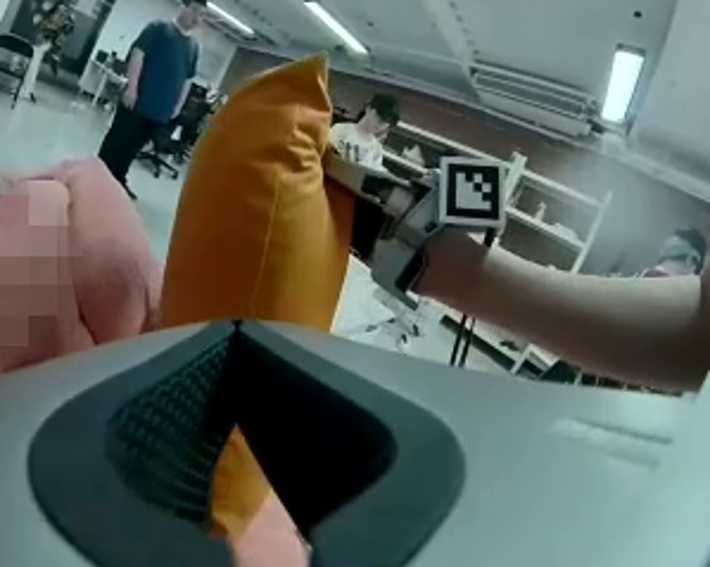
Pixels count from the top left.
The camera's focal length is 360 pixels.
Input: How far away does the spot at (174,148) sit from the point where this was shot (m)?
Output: Approximately 3.289 metres.
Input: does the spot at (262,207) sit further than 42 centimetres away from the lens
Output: No.
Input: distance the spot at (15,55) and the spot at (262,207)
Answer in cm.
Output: Approximately 436.7 centimetres.
